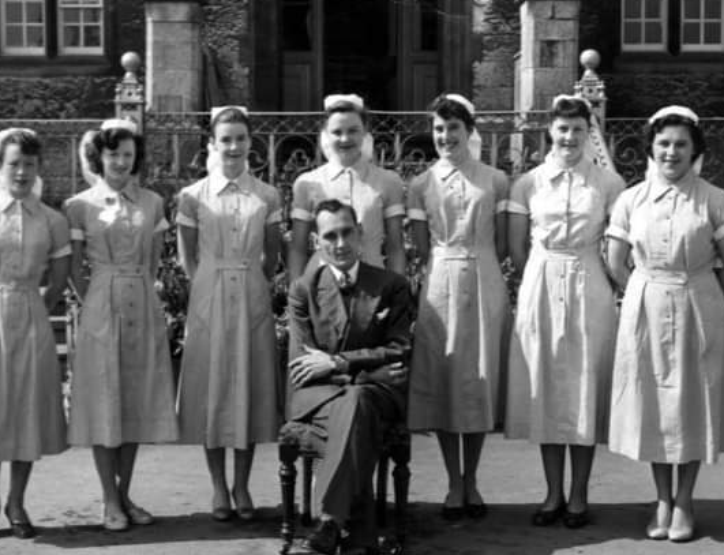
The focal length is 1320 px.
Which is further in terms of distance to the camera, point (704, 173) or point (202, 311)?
point (704, 173)

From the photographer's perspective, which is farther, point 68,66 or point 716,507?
point 68,66

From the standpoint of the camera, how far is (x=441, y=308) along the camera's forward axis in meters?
6.84

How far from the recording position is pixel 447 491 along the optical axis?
7428 mm

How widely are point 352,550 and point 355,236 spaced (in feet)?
4.83

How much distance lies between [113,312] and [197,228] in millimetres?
621

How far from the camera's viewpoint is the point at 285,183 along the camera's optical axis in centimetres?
1188

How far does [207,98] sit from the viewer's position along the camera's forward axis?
49.4 ft

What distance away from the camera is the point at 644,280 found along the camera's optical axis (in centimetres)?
654

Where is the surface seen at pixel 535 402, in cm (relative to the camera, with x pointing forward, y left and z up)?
(677, -88, -64)

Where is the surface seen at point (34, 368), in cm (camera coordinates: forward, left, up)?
(652, 162, -45)

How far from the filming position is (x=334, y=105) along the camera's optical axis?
6736 millimetres

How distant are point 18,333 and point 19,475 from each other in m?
0.71

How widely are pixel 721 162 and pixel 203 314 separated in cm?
951

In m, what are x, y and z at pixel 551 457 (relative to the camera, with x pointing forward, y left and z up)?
(6.81, -0.97, -0.92)

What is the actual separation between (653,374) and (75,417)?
2.89 metres

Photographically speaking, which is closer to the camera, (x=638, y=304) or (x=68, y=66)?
(x=638, y=304)

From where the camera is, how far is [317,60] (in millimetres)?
16515

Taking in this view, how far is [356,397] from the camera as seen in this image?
5948 millimetres

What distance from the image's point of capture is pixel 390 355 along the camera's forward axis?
6.19m

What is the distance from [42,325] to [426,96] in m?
10.5
